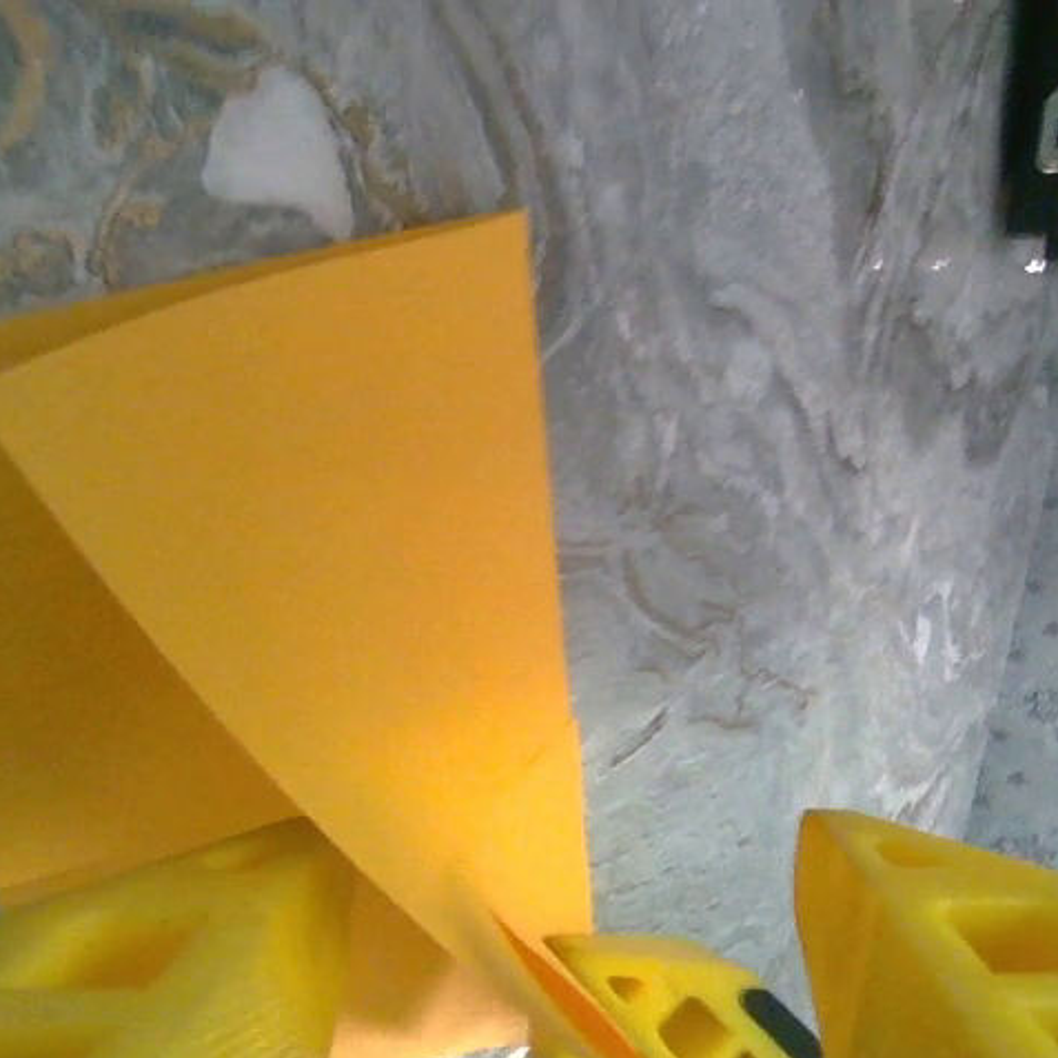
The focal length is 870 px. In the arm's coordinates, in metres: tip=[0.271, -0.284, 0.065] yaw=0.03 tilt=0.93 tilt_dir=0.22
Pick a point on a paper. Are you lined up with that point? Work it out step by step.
Paper: pixel (324, 511)
Going straight down, the gripper lands at: (278, 716)
Offset right in the image ≈ 0.005 m
Offset up in the image ≈ 0.031 m
Image right, in the arm's axes = (cos(yaw), sin(yaw)) = (cos(0.03), sin(0.03)) = (1.000, 0.030)
Image up, in the arm's axes = (-sin(yaw), cos(yaw)) = (-0.030, 1.000)
Move = offset right × image right + offset up × image up = 0.005 × (1.000, 0.030) + 0.031 × (-0.030, 1.000) = (0.004, 0.031) m
New position = tip + move = (0.271, -0.284) + (0.004, 0.031) = (0.275, -0.253) m
Length of the move = √(0.004² + 0.031²) = 0.031 m
Lined up (within 0.02 m)? 0.031 ≥ 0.02, so no
